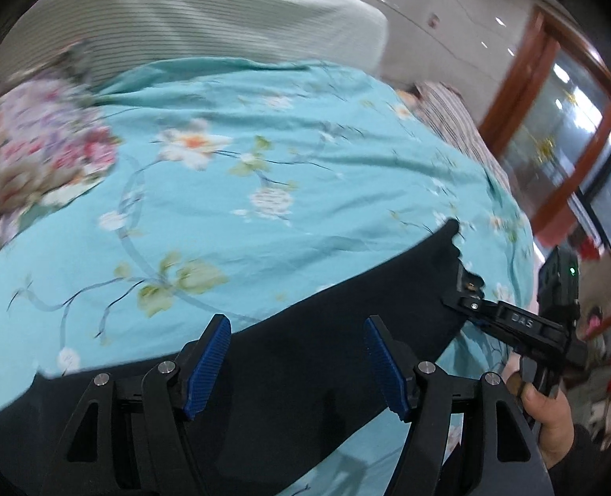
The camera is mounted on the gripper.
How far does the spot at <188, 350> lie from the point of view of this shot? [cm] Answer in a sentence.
From the lens, the spot at <188, 350> is about 8.2 cm away.
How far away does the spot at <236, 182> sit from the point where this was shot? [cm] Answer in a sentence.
The range from the camera to the spot at <236, 182> is 28.3 cm.
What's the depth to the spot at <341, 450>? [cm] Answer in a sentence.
The camera sees the spot at <341, 450> at a depth of 14.3 cm.
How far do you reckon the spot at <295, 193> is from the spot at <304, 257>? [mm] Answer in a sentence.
The estimated distance from the spot at <304, 257> to the spot at <295, 193> is 91 mm.
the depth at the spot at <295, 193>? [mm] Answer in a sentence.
Seen from the camera, the spot at <295, 193> lies at a depth of 289 mm.
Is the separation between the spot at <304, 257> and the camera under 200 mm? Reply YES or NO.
NO.
